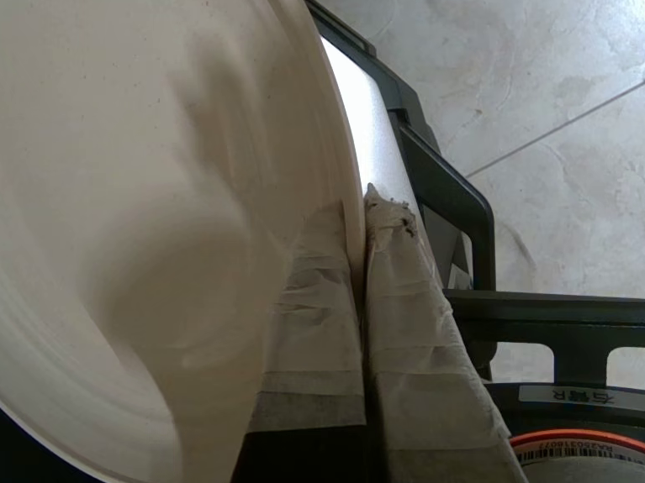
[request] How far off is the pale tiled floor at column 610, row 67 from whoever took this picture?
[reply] Around 21.4 inches.
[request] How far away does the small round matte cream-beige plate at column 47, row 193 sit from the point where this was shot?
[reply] It's roughly 7.8 inches from the lens.
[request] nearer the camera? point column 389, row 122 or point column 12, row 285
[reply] Point column 12, row 285 is in front.
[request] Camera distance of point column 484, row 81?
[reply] Close to 23.0 inches.
